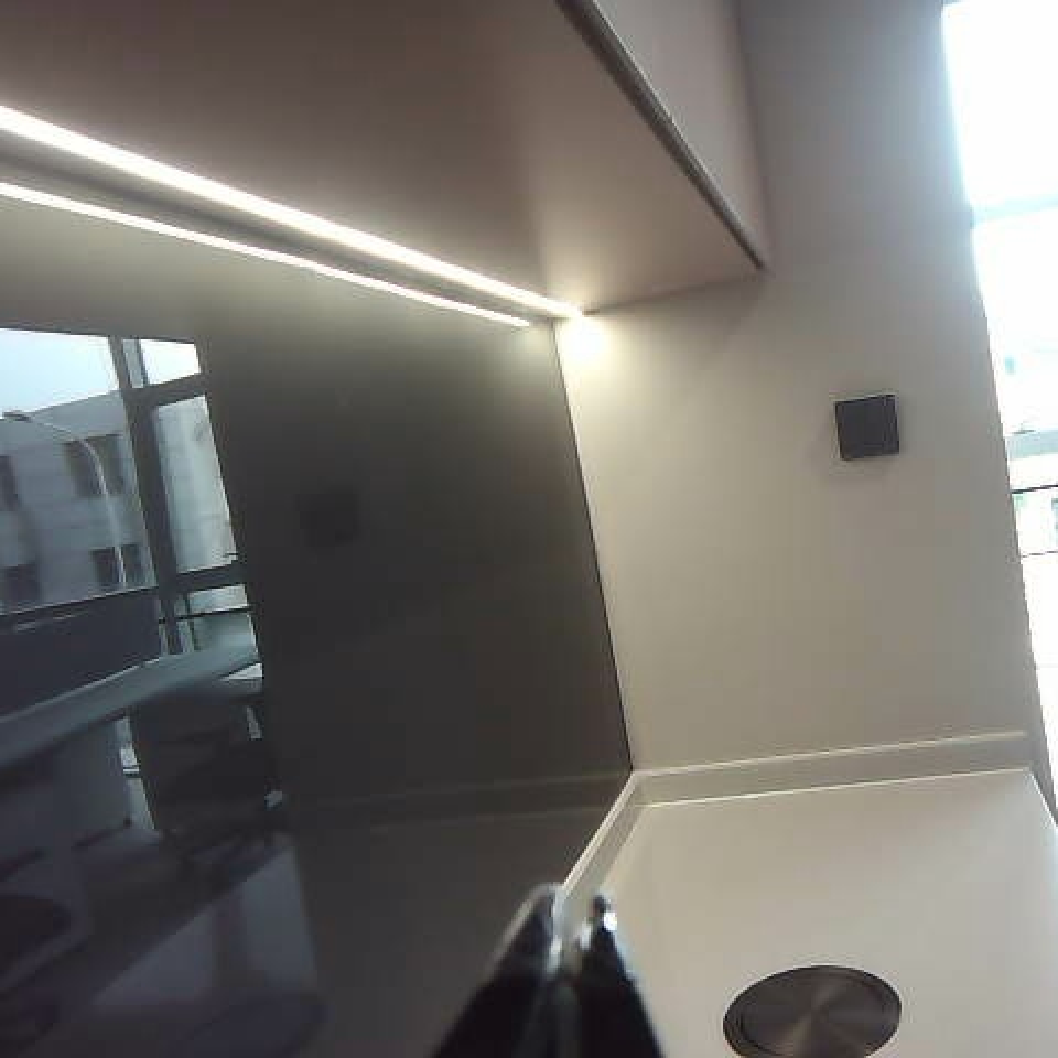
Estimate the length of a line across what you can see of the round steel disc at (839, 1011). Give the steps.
Actual span ≈ 17.1 cm
Endpoints: (726, 1011), (902, 1011)
Span in the image = 902 − 726 = 176 px
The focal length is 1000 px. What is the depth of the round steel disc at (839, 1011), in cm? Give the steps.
Distance = focal length × actual span / span in the image = 1000 × 17.1 / 176 = 97.2 cm
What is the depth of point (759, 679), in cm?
153.0
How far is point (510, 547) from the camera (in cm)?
123.7
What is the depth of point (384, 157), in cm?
67.4
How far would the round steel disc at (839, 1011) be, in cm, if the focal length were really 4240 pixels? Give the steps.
Distance = focal length × actual span / span in the image = 4240 × 17.1 / 176 = 412.0 cm
